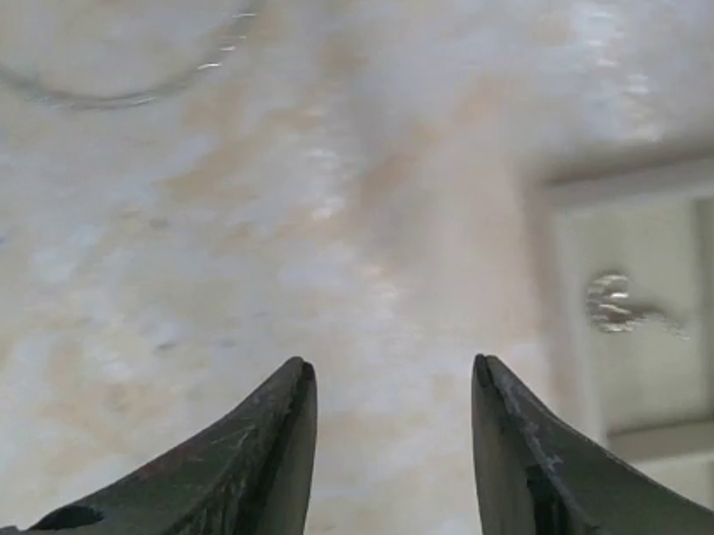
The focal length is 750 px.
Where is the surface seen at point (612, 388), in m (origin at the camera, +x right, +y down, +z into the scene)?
(0.081, 0.038, 0.231)

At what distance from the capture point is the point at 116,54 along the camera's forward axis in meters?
0.22

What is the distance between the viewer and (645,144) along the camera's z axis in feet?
0.68

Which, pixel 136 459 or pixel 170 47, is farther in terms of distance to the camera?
pixel 136 459

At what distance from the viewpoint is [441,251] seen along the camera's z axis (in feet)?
0.74

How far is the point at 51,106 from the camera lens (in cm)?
22.5

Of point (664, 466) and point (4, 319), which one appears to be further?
point (4, 319)

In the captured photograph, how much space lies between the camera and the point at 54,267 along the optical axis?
0.24m

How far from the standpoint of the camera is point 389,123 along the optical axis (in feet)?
0.70

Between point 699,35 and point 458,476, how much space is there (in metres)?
0.16

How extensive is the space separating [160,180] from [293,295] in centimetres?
5.3

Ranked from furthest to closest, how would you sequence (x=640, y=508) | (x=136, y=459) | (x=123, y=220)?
(x=136, y=459) → (x=123, y=220) → (x=640, y=508)

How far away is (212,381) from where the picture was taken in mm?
248

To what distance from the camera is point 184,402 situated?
9.93 inches

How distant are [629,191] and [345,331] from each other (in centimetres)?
9.6

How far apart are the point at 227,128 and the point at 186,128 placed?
0.01 metres

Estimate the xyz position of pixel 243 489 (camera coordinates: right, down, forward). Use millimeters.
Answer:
(-13, 25, 85)

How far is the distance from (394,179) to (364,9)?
48 millimetres

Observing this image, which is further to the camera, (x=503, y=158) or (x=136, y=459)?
(x=136, y=459)

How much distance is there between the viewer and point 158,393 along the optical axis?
0.828 feet

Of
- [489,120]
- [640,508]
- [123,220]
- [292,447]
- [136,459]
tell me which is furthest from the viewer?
[136,459]

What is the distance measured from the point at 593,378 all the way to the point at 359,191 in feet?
0.31

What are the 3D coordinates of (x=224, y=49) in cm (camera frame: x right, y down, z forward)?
(-3.7, -6.1, 21.4)
